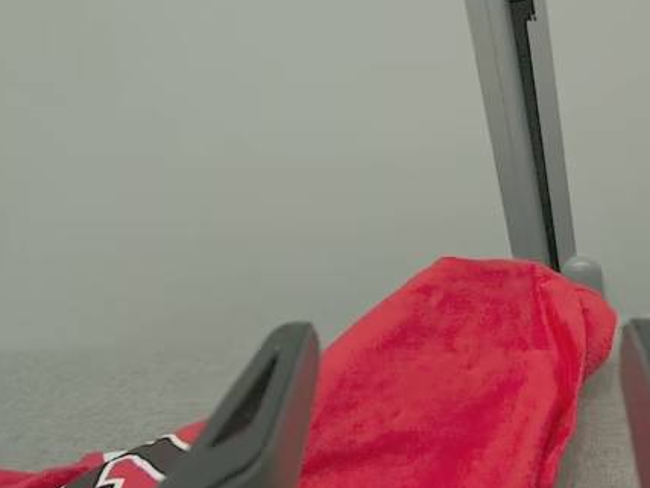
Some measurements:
Which is nearer to the camera, would you say: the point at (343, 424) or the point at (138, 98)? Answer in a sentence. It looks like the point at (343, 424) is nearer.
The point at (574, 134) closer than the point at (368, 365)? No
Along the viewing direction, how far away is the point at (343, 174), in mm? Tell me briefly. 752 mm, roughly.
Is the camera more than 400 mm away from the point at (138, 190)? Yes
